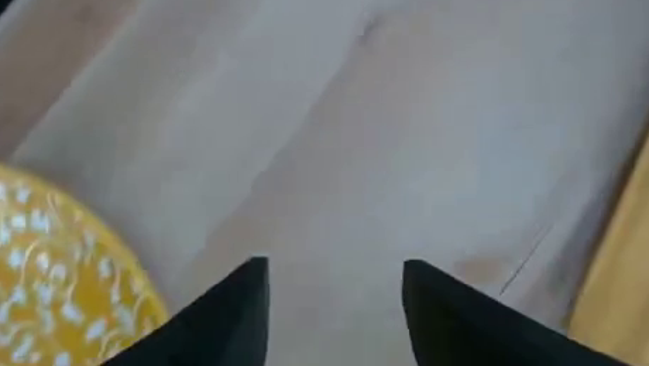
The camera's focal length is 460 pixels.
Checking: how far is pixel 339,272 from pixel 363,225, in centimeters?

1.7 cm

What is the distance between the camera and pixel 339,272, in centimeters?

14.8 cm

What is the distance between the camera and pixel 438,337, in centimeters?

8.6 cm

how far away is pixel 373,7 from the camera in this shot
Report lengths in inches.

6.5 in

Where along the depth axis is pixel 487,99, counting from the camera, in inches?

5.9 in

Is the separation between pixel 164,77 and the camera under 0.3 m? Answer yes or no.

Yes

